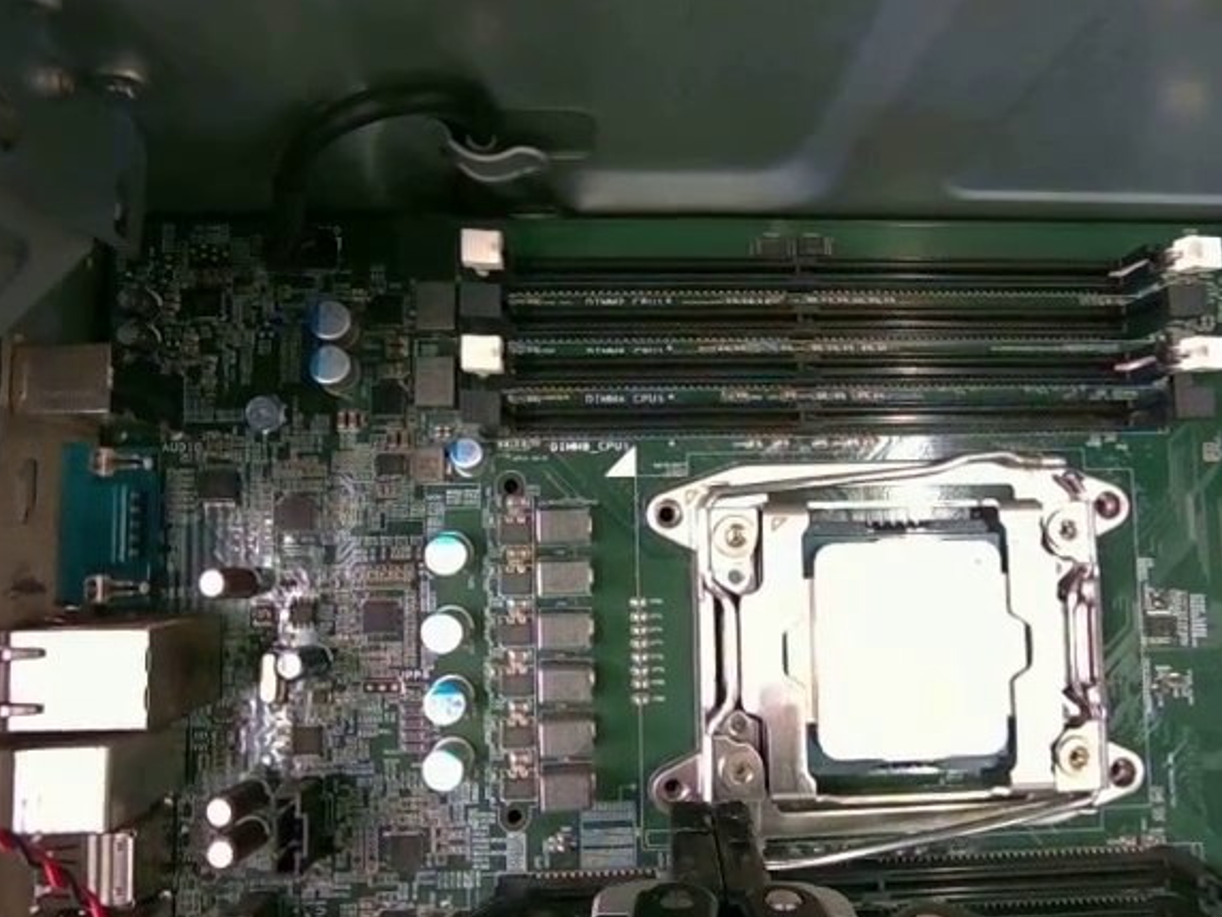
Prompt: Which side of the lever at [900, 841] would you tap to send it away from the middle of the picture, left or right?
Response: left

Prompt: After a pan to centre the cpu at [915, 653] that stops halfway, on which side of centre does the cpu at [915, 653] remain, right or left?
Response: right

